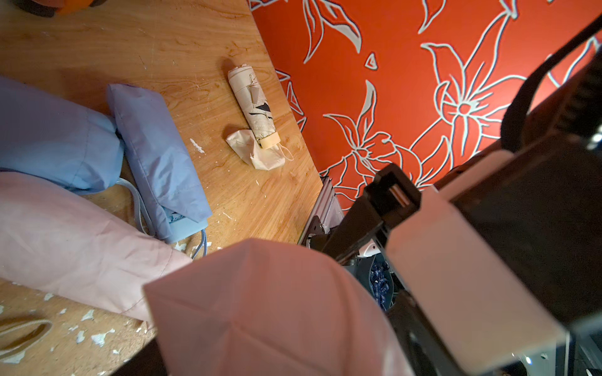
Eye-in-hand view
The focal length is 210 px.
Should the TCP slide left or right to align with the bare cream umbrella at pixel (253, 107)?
left
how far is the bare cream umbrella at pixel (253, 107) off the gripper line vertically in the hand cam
up by 0.8 inches
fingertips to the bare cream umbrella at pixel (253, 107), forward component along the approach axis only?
15.2 inches
